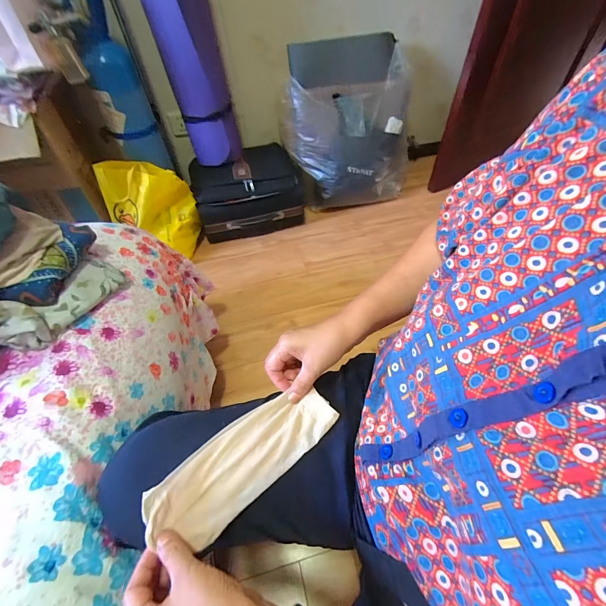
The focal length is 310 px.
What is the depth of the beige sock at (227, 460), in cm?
33.7
